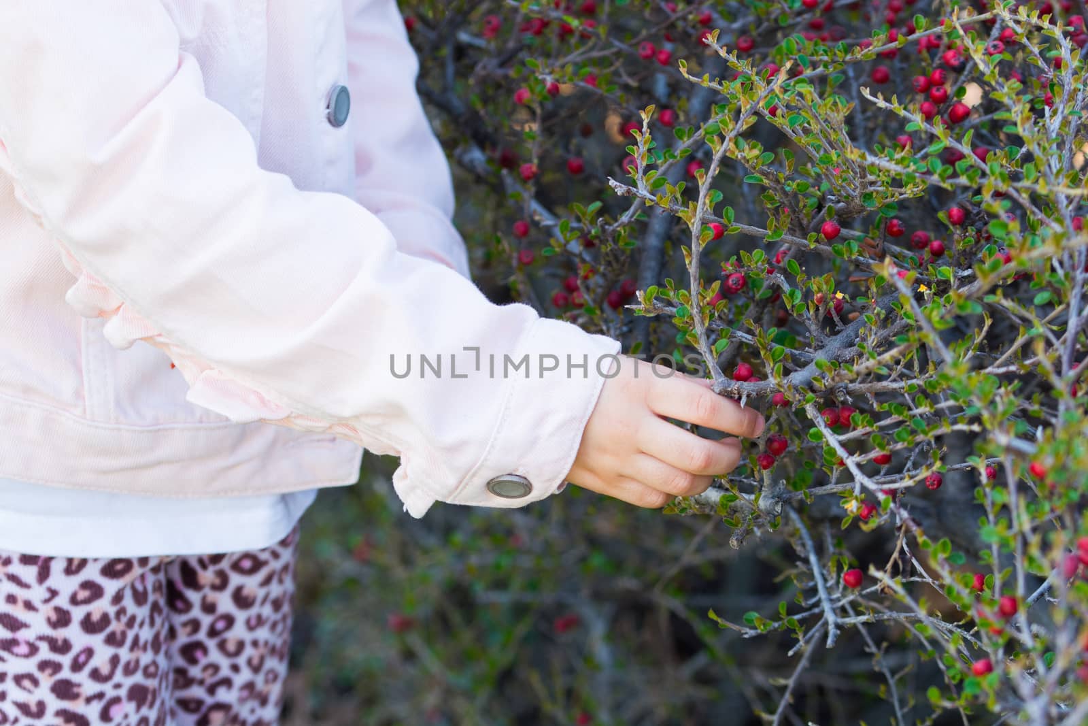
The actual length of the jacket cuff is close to 95 mm.
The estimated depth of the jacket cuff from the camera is 512 mm.
